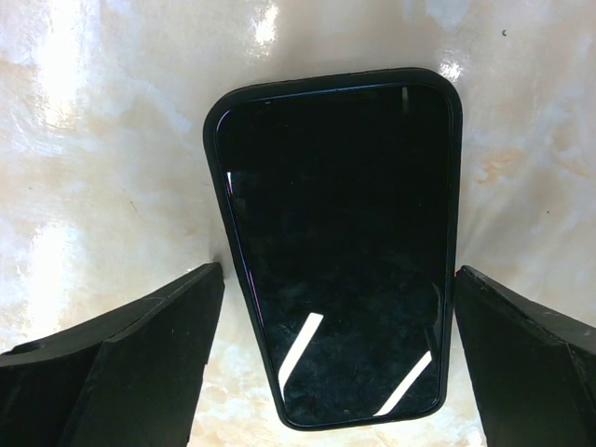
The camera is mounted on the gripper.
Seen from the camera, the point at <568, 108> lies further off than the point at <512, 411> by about 0.027 metres.
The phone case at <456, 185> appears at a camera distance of 0.131 metres.
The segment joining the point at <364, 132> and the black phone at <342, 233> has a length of 0.035 metres.
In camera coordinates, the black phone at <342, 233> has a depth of 0.137 metres.
